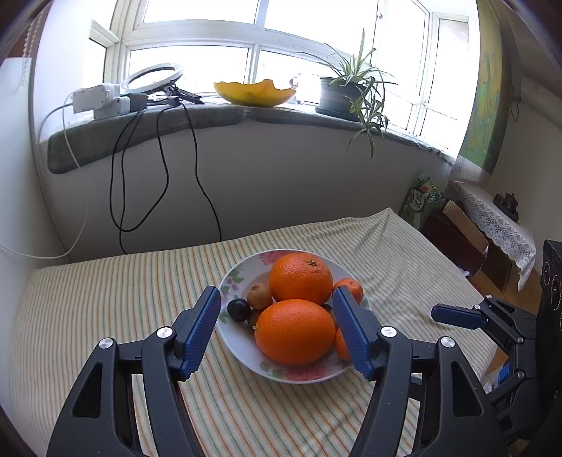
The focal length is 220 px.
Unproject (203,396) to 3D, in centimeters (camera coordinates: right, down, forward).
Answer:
(-6.9, 15.3, 15.3)

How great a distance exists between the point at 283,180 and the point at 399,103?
170.8 centimetres

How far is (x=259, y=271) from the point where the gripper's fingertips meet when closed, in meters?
0.139

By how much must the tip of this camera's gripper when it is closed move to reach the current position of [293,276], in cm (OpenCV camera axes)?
(1.8, 0.9, 8.9)

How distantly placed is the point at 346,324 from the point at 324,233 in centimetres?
30.0

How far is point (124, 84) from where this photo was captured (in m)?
0.486

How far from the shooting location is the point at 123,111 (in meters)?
0.286

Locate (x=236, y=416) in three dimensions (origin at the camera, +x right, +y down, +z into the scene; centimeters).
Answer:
(-3.6, 16.5, 14.0)

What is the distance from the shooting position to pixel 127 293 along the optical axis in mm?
223

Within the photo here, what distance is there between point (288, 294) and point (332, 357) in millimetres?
81

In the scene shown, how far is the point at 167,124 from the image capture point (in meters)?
0.310

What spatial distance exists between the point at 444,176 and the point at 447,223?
1.279ft

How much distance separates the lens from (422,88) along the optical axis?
4.288 feet

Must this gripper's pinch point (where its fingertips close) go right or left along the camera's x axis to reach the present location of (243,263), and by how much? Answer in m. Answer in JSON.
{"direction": "left", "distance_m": 0.041}

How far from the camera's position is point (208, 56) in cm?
78.2

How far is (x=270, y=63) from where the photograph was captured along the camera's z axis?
925 millimetres

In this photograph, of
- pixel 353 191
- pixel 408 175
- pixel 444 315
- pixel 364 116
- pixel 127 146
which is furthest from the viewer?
pixel 408 175

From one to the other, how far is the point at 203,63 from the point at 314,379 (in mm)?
1257

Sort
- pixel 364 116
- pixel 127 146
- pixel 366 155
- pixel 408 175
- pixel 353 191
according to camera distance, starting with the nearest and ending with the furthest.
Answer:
pixel 127 146 → pixel 364 116 → pixel 366 155 → pixel 353 191 → pixel 408 175

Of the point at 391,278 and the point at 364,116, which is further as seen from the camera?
the point at 364,116

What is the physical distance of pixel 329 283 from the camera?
0.761 ft

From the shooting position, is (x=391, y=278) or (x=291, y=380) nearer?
(x=291, y=380)

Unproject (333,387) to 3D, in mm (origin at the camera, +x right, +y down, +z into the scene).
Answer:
(58, 156, 173)

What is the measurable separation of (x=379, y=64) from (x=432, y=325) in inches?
68.46

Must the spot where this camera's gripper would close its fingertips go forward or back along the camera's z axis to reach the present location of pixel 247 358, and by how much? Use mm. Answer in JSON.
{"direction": "forward", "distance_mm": 39}

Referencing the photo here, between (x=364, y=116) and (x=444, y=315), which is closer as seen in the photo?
(x=444, y=315)

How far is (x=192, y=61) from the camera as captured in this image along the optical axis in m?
0.770
